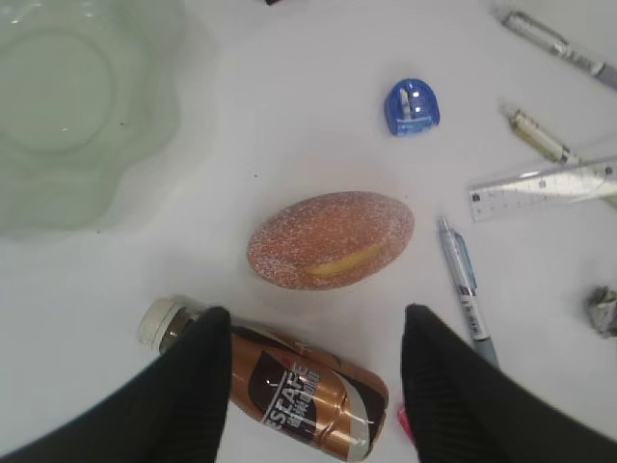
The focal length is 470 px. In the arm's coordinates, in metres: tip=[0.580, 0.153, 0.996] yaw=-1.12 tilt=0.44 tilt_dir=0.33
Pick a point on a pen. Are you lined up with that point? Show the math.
Pen: at (453, 243)
Where the gripper would land: (297, 283)
Gap right in the picture ~ 0.116 m
Gap up in the picture ~ 0.027 m
Picture right, in the arm's axes = (cos(yaw), sin(yaw)) = (cos(-1.12), sin(-1.12)) = (0.436, -0.900)
Picture up, in the arm's axes = (-sin(yaw), cos(yaw)) = (0.900, 0.436)
Move = gap right * picture right + gap up * picture up = 0.116 * (0.436, -0.900) + 0.027 * (0.900, 0.436) = (0.075, -0.093) m
New position = tip + move = (0.580, 0.153) + (0.075, -0.093) = (0.655, 0.060) m
Distance to move = sqrt(0.075**2 + (-0.093)**2) = 0.119 m
Lined up (within 0.02 m)? 0.119 >= 0.02, so no
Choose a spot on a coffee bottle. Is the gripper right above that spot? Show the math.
Coffee bottle: at (296, 388)
Where the gripper would land: (297, 283)
Gap right in the picture ~ 0.001 m
Gap up in the picture ~ -0.063 m
Picture right, in the arm's axes = (cos(yaw), sin(yaw)) = (cos(-1.12), sin(-1.12)) = (0.436, -0.900)
Picture up, in the arm's axes = (-sin(yaw), cos(yaw)) = (0.900, 0.436)
Move = gap right * picture right + gap up * picture up = 0.001 * (0.436, -0.900) + (-0.063) * (0.900, 0.436) = (-0.056, -0.028) m
New position = tip + move = (0.580, 0.153) + (-0.056, -0.028) = (0.524, 0.125) m
Distance to move = sqrt((-0.056)**2 + (-0.028)**2) = 0.063 m
Lined up (within 0.02 m)? 0.063 >= 0.02, so no
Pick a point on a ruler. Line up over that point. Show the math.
Ruler: at (590, 180)
Where the gripper would land: (297, 283)
Gap right in the picture ~ 0.220 m
Gap up in the picture ~ 0.074 m
Picture right, in the arm's axes = (cos(yaw), sin(yaw)) = (cos(-1.12), sin(-1.12)) = (0.436, -0.900)
Picture up, in the arm's axes = (-sin(yaw), cos(yaw)) = (0.900, 0.436)
Move = gap right * picture right + gap up * picture up = 0.220 * (0.436, -0.900) + 0.074 * (0.900, 0.436) = (0.163, -0.166) m
New position = tip + move = (0.580, 0.153) + (0.163, -0.166) = (0.743, -0.013) m
Distance to move = sqrt(0.163**2 + (-0.166)**2) = 0.233 m
Already lined up (within 0.02 m)? 0.233 >= 0.02, so no
